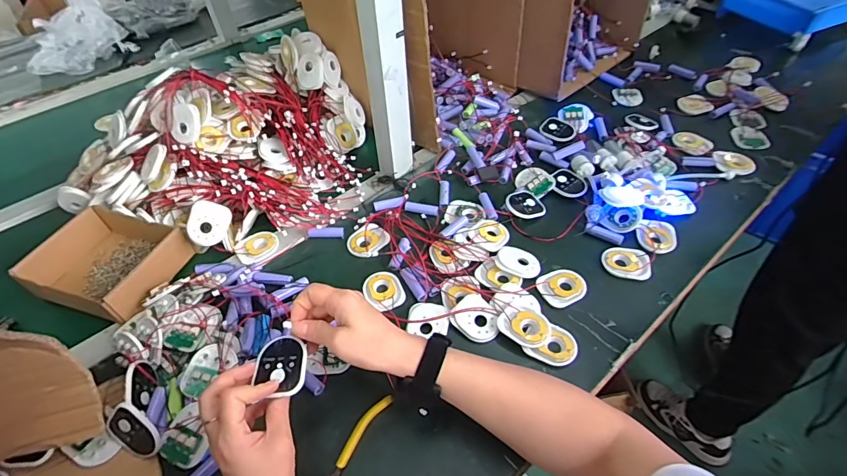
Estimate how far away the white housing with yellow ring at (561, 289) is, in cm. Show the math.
Opposite edges: (536, 288), (587, 288)
Physical size ≈ 6.6 cm
Apparent size = 587 − 536 = 51 px
Focal length ≈ 430 px
Distance = focal length × physical size / apparent size = 430 × 6.6 / 51 = 55.6 cm
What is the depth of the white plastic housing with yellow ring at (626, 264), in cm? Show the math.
Opposite edges: (600, 260), (651, 267)
Physical size ≈ 6.7 cm
Apparent size = √((651 − 600)² + (267 − 260)²) = 51 px
Distance = focal length × physical size / apparent size = 430 × 6.7 / 51 = 56.5 cm
